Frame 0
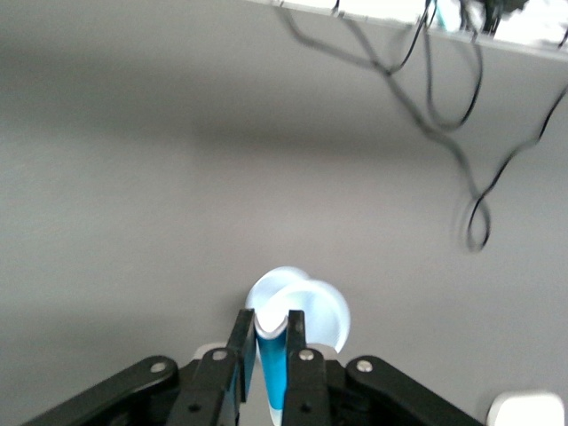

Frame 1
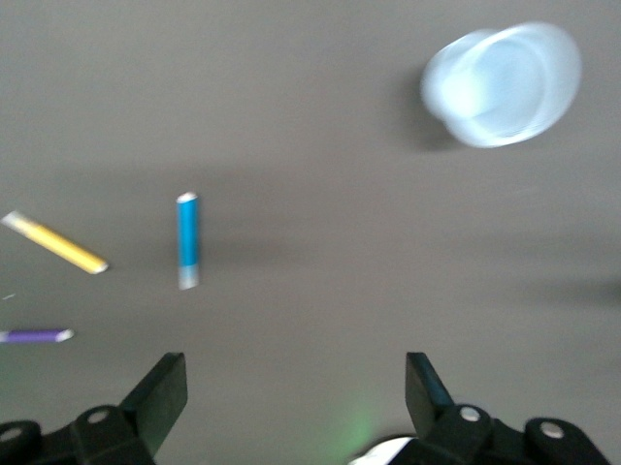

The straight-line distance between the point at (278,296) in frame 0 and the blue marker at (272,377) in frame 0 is 7.5 inches.
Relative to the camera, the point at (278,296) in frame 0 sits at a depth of 13.8 inches.
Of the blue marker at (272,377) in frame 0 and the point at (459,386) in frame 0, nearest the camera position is the blue marker at (272,377) in frame 0.
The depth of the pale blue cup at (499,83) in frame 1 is 14.4 inches.
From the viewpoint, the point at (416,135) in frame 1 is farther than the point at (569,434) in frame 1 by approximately 12.5 inches.
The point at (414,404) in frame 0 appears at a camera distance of 3.6 inches.
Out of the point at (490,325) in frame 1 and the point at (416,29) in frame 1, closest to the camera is the point at (416,29) in frame 1.
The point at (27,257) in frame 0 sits 14.3 inches from the camera.
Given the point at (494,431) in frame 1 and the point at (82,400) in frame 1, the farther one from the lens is the point at (82,400) in frame 1.
